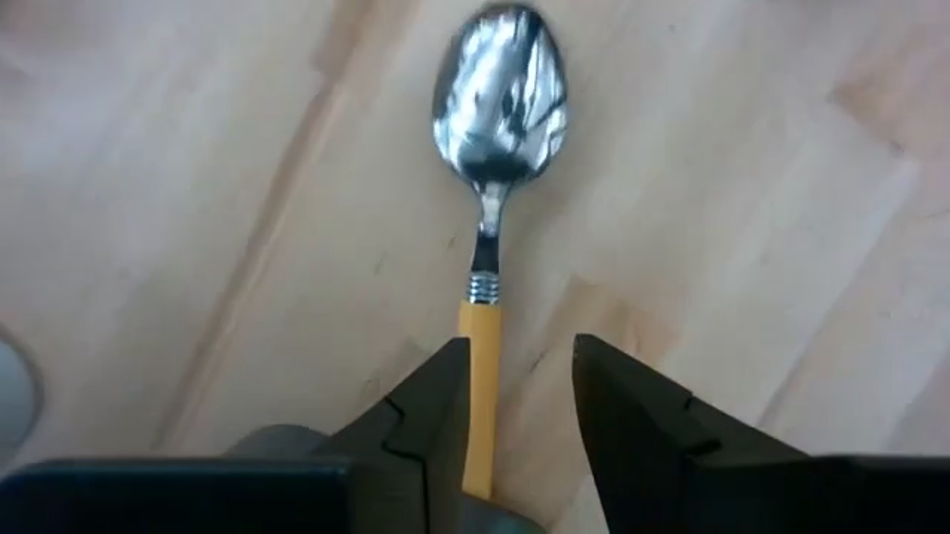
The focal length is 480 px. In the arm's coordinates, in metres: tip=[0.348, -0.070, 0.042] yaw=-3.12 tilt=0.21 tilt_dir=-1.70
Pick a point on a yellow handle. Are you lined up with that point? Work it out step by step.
Yellow handle: pixel (481, 370)
Spot straight below the gripper: (506, 309)
Offset right in the picture: about -0.008 m
Offset up in the picture: about -0.018 m
Picture right, in the arm's axes = (cos(yaw), sin(yaw)) = (cos(-3.12), sin(-3.12)) = (-1.000, -0.022)
Picture up, in the arm's axes = (-sin(yaw), cos(yaw)) = (0.022, -1.000)
Move = offset right * picture right + offset up * picture up = -0.008 * (-1.000, -0.022) + (-0.018) * (0.022, -1.000) = (0.008, 0.018) m
Goal = tip + move = (0.348, -0.070) + (0.008, 0.018) = (0.356, -0.052) m
Length of the move = sqrt(0.008^2 + 0.018^2) = 0.01970 m
Lined up (within 0.02 m)? 0.01970 < 0.02, so yes
